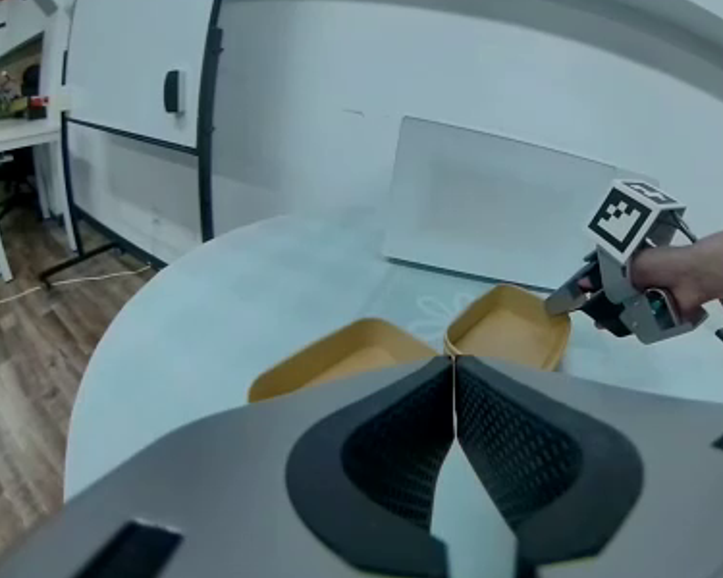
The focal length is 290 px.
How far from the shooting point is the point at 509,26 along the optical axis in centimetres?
49.0

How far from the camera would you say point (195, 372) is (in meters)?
0.301

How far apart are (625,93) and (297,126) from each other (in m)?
1.028

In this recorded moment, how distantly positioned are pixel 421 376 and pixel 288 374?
212 mm

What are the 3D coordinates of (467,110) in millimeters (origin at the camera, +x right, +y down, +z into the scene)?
(273, -487, 658)

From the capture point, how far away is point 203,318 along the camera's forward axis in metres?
0.367

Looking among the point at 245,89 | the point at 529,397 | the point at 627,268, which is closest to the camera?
the point at 529,397

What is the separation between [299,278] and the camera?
464 mm

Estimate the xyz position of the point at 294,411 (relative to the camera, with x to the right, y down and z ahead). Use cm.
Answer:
(-1.9, 3.3, 8.2)

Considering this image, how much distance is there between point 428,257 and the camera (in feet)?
1.619

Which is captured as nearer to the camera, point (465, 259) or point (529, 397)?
point (529, 397)

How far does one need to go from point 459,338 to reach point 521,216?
0.735 feet

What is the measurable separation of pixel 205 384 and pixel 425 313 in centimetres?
28.0

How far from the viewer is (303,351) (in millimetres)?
293

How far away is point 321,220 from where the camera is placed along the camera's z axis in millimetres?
658

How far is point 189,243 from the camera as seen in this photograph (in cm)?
141.0

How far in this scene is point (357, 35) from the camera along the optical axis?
0.675m

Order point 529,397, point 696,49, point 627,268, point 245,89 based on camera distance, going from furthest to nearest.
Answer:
point 245,89, point 696,49, point 627,268, point 529,397

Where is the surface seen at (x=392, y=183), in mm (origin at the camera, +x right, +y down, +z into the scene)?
(45, -166, 444)

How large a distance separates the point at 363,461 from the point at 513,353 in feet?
1.103

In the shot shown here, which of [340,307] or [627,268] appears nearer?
[627,268]

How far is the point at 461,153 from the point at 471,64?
46.6 centimetres
